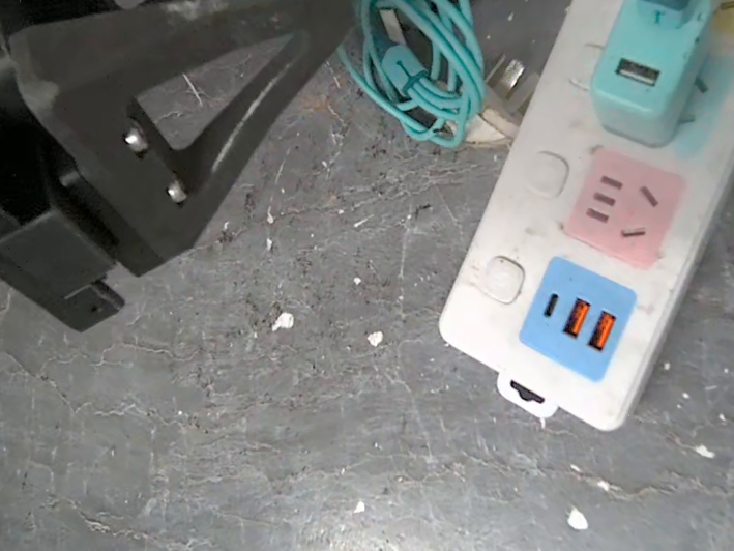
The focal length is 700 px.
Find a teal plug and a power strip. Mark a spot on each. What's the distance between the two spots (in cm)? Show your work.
Teal plug: pixel (657, 45), depth ~ 21.4 cm
Power strip: pixel (603, 212), depth ~ 26.0 cm
Difference across the image ~ 4.8 cm
Depth difference = 26.0 - 21.4 = 4.6 cm
Total distance = sqrt(difference across the image**2 + depth difference**2) = sqrt(4.8**2 + 4.6**2) = 6.6 cm
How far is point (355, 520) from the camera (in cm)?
31.9
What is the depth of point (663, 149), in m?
0.253
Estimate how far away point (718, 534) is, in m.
0.257
